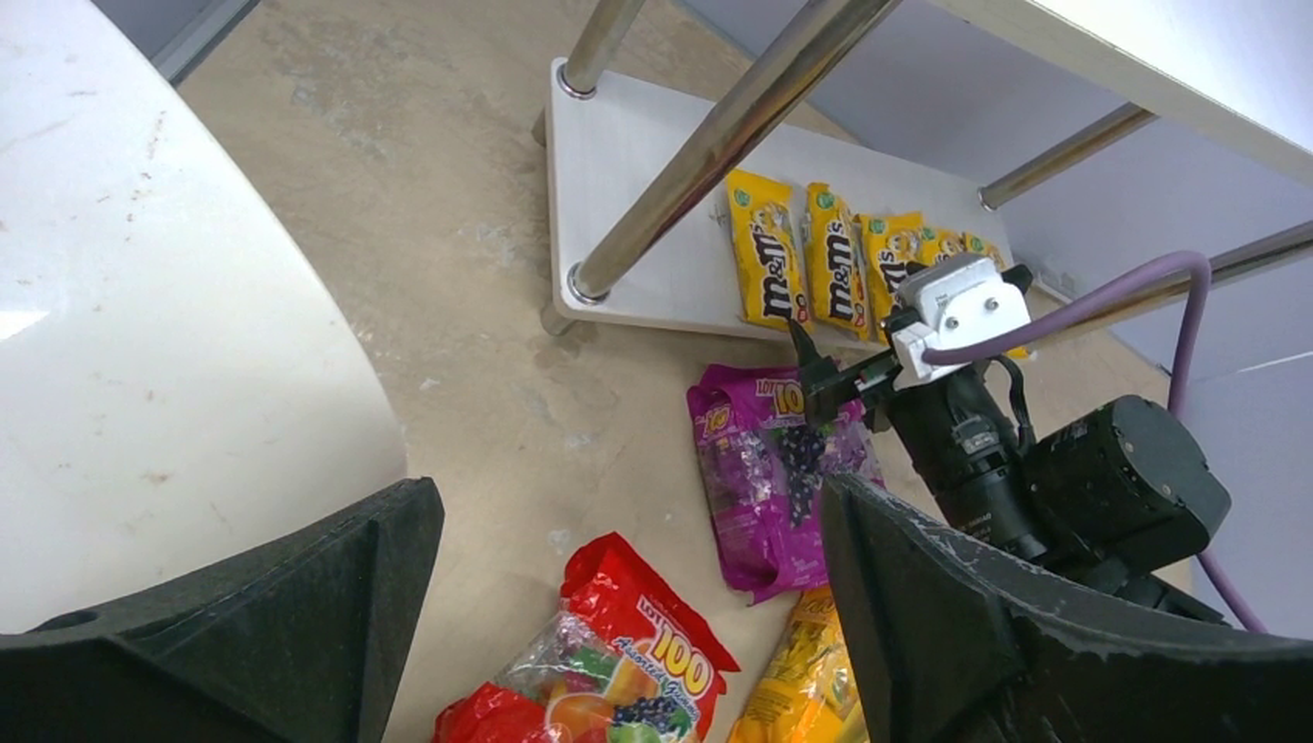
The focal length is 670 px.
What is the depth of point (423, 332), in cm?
44.0
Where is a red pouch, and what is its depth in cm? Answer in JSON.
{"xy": [613, 680], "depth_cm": 34.9}
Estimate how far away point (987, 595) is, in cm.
7.9
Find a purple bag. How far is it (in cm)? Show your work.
Position in the image: (768, 457)
Opposite edges: (769, 369), (814, 586)
Apparent size = √((814 − 769)² + (586 − 369)²) = 222 px
Physical size ≈ 15.9 cm
Distance from the camera = focal length × physical size / apparent size = 670 × 15.9 / 222 = 48.0 cm
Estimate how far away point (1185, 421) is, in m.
0.932
